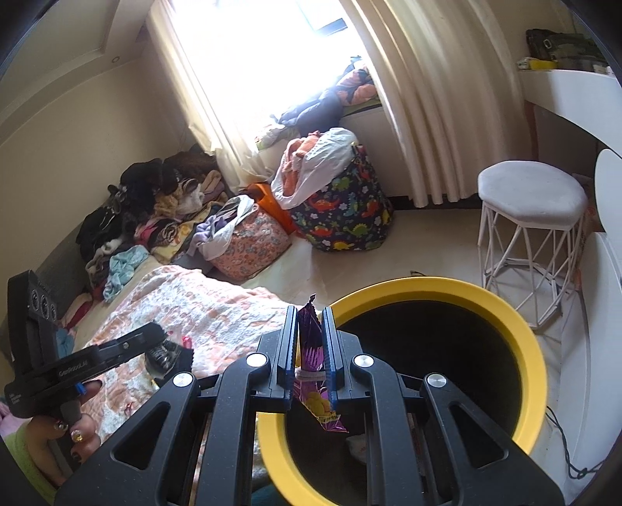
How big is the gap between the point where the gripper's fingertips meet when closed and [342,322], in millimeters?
149

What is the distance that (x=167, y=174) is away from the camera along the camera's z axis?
144.5 cm

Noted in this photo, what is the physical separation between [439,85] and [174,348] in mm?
1140

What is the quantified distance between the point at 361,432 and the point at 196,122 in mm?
2166

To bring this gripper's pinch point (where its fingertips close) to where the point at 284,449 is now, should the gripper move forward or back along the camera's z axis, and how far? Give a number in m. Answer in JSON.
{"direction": "forward", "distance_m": 0.028}

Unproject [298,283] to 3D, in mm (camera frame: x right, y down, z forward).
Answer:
(-58, 145, 1244)

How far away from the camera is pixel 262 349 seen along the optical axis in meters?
0.09

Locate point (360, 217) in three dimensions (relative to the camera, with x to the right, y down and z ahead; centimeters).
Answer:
(23.9, -17.7, 109.4)

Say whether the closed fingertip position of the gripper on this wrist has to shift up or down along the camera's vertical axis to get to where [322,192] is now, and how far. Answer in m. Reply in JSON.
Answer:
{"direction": "up", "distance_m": 0.314}

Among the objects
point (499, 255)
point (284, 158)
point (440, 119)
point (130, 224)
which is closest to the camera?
point (499, 255)

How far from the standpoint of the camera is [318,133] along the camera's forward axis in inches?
44.54

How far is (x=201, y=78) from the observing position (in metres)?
1.22

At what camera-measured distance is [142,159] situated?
6.252ft

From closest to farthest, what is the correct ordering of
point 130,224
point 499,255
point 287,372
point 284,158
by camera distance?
point 287,372, point 499,255, point 284,158, point 130,224

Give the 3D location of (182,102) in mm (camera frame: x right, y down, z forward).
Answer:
(-1055, -1277, 1476)

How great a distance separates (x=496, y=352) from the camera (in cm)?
16.9

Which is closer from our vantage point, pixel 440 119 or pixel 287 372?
pixel 287 372

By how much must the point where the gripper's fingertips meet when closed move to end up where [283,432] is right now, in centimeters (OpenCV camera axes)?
(-2.5, 12.6, 4.6)

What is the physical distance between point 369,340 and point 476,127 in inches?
40.54

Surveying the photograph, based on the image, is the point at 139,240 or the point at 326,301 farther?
the point at 139,240

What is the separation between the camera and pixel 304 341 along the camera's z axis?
113mm

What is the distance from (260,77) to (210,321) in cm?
188.2

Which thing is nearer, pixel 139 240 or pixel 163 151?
pixel 139 240

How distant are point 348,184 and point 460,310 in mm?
882

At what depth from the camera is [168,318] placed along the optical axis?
0.43 metres

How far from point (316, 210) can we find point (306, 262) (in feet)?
1.18

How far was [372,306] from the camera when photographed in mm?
266
